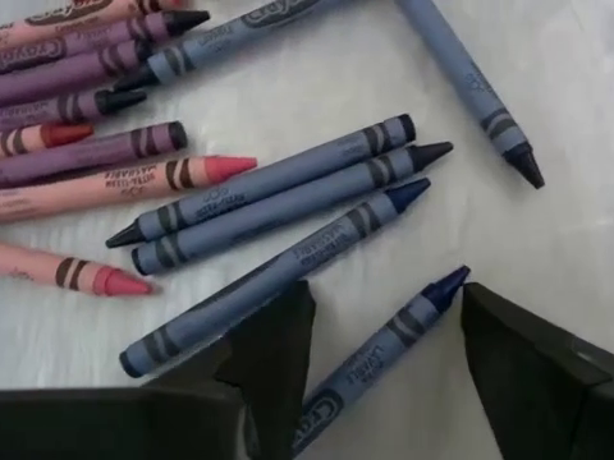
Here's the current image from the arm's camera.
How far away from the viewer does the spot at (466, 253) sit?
It's about 0.102m away.
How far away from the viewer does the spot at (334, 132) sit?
It's about 0.113m away.
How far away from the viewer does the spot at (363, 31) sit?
It's about 0.120m away.
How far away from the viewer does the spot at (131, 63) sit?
It's about 0.122m away.
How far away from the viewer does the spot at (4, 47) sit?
It's about 0.128m away.
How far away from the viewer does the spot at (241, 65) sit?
It's about 0.121m away.
